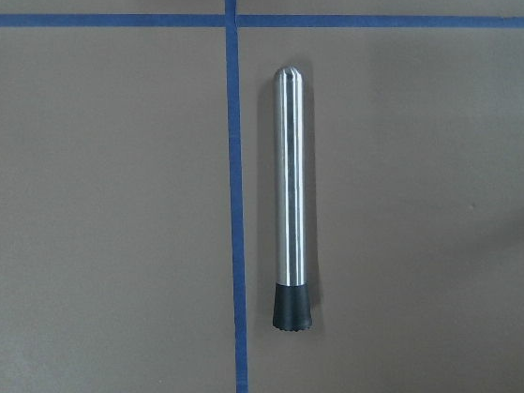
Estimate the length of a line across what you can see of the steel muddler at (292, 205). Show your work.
Actual size ≈ 20.8 cm
Endpoints: (292, 67), (292, 330)
Size in the image = 330 − 67 = 263 px
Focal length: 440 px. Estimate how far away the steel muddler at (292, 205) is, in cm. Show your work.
Depth = focal length × actual size / size in the image = 440 × 20.8 / 263 = 34.8 cm
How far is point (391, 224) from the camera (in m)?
0.37
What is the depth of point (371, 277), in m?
0.38
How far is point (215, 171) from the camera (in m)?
0.36
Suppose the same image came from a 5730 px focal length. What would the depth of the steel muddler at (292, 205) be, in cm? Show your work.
Depth = focal length × actual size / size in the image = 5730 × 20.8 / 263 = 453.2 cm
